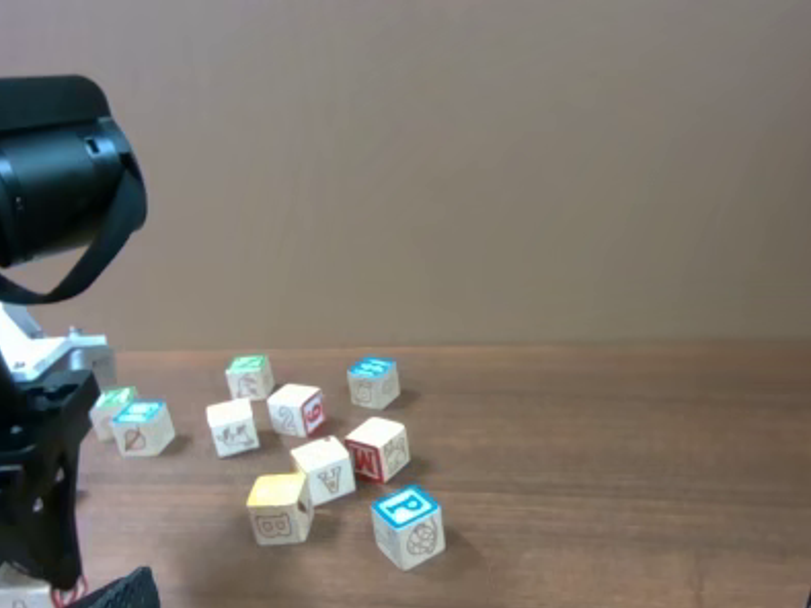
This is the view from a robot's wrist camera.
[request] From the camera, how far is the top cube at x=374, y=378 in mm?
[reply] About 528 mm.
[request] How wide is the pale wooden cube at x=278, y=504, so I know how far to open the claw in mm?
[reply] About 36 mm.
